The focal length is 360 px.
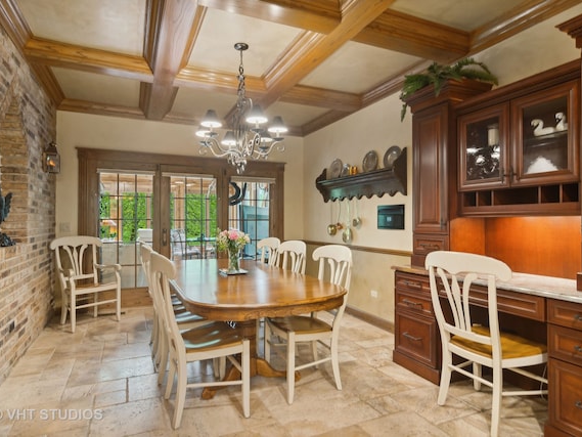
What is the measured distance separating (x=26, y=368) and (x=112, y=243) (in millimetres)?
2299

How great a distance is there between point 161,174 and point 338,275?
337 centimetres

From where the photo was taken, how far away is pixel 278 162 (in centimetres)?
592

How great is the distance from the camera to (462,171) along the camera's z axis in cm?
286

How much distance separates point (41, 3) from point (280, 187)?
3.90 meters

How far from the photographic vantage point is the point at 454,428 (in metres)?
2.17

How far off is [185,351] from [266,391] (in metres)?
0.74

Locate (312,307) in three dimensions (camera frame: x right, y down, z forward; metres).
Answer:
(0.13, 0.56, 2.28)

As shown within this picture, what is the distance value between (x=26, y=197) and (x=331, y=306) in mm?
3060

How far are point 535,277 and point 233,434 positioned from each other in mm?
2253

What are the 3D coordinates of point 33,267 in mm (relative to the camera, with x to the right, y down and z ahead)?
(-2592, 494, 3592)

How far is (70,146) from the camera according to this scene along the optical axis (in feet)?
15.5

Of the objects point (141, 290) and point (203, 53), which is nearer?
point (203, 53)

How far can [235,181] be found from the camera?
5715mm

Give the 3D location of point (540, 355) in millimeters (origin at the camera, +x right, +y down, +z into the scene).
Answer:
(1477, 812, 2175)

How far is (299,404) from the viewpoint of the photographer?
242cm

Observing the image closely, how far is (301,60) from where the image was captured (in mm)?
3225

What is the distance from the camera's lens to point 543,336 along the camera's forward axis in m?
2.61

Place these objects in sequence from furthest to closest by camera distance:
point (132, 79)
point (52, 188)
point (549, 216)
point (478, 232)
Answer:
point (52, 188), point (132, 79), point (478, 232), point (549, 216)

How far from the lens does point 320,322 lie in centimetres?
279

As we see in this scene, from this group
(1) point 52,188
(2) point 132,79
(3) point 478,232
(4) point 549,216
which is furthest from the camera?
(1) point 52,188

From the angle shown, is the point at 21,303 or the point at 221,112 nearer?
the point at 21,303
